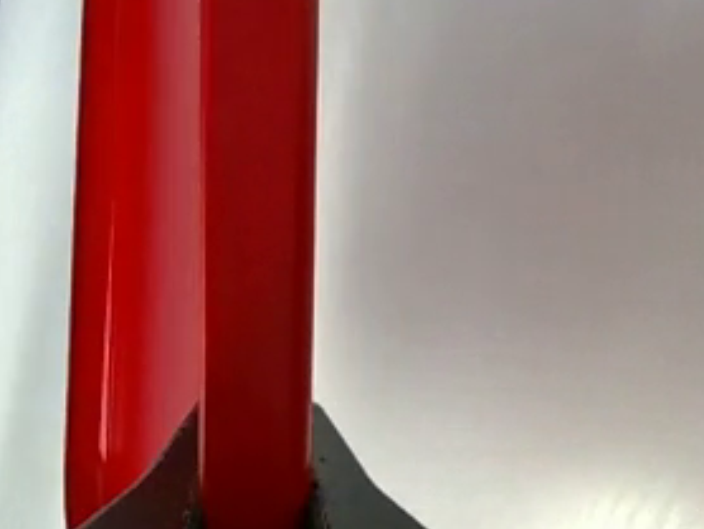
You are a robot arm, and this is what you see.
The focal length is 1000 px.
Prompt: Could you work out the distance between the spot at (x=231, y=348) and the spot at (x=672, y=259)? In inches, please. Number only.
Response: 7.1

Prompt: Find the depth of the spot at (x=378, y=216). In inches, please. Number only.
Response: 12.8

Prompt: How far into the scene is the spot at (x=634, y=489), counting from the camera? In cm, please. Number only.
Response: 25.6

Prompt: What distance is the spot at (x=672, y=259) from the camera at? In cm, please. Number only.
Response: 25.1

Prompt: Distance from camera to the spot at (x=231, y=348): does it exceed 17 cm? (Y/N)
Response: N.

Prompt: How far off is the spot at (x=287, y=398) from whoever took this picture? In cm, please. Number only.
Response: 9.7

